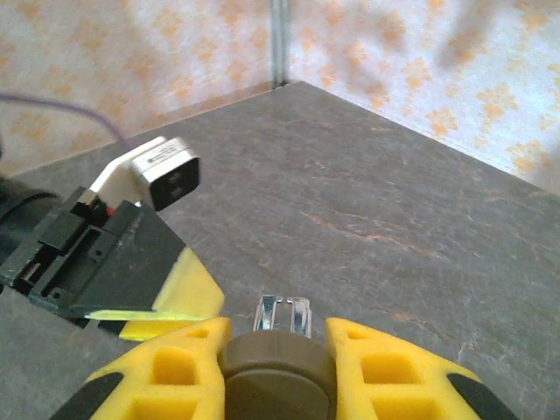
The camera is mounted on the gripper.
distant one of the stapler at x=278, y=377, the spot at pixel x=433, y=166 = the spot at pixel x=433, y=166
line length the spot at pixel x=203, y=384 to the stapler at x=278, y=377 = 1.5 centimetres
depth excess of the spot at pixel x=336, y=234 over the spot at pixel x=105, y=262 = 27.0 centimetres
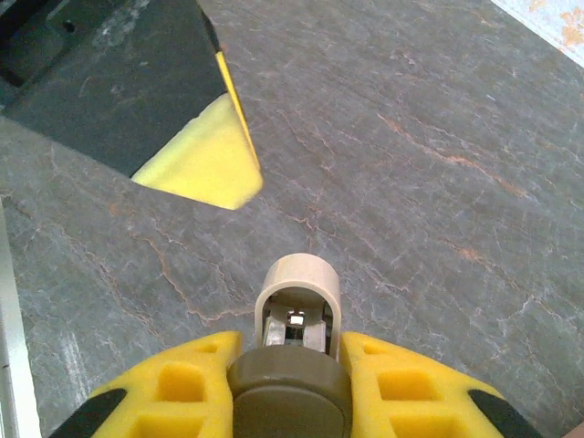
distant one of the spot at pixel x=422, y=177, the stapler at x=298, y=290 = the spot at pixel x=422, y=177
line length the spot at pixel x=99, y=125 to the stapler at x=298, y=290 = 6.8 centimetres
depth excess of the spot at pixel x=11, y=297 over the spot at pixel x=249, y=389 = 21.5 centimetres
